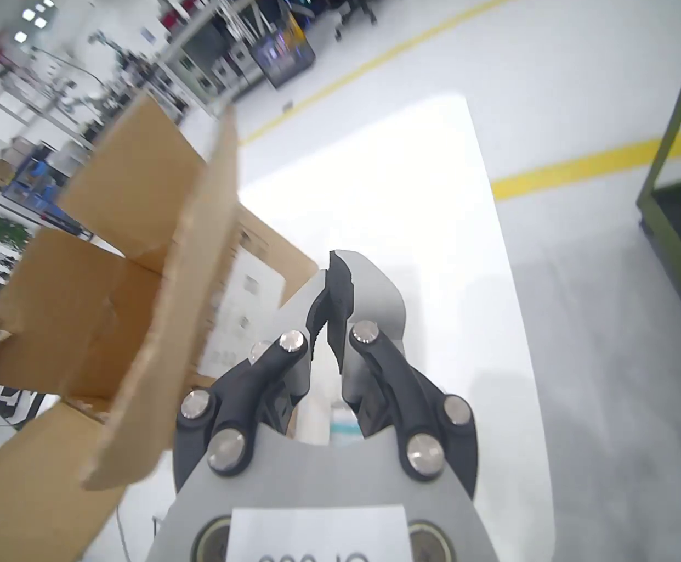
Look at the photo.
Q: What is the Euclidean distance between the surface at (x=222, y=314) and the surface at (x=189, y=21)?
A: 3.84 m.
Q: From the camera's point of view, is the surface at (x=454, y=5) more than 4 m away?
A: Nope.
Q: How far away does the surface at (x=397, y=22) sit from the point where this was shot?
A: 1.97 m.
